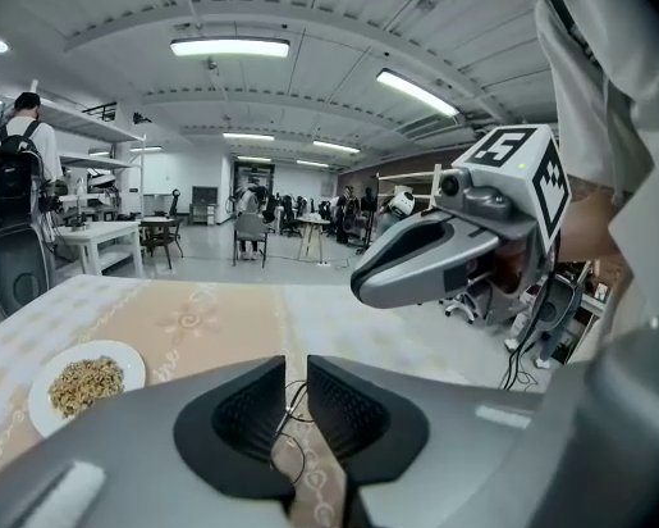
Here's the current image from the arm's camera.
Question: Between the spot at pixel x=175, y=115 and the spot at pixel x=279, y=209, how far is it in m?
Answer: 3.4

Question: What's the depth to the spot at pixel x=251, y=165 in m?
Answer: 4.4

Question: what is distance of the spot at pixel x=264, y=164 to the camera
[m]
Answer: 4.5

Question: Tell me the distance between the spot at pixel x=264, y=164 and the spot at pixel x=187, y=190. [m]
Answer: 2.3

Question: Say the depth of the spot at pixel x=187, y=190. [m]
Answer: 4.2

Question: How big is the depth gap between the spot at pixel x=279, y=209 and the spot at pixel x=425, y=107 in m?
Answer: 2.1

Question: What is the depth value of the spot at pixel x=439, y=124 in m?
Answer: 2.8

